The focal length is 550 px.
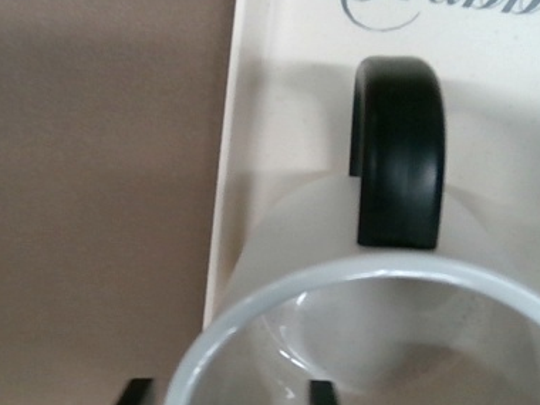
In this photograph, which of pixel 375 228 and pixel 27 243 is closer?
pixel 375 228

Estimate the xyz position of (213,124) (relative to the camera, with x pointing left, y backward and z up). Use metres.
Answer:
(0.019, -0.184, 0.026)

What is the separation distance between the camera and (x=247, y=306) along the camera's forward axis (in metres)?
0.101

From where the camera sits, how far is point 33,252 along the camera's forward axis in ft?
0.672

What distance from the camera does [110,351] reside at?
214 millimetres

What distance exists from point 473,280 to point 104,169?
0.135m

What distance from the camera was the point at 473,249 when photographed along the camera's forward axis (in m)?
0.123

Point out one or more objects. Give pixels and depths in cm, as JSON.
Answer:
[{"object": "white cup", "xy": [401, 401], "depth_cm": 19.3}, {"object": "black handle", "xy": [398, 151], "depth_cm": 10.5}]

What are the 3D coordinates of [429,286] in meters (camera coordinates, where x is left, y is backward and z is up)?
(-0.054, -0.187, -0.029)

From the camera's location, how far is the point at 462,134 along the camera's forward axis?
17.3cm

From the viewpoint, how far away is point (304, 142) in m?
0.179

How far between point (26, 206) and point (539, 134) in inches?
6.93

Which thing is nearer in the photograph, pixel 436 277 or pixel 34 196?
pixel 436 277

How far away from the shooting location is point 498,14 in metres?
0.162

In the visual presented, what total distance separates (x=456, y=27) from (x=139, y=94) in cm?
10.1

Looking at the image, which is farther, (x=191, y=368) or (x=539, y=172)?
(x=539, y=172)

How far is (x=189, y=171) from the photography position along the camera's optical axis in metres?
0.189

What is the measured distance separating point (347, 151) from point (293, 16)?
0.045 meters
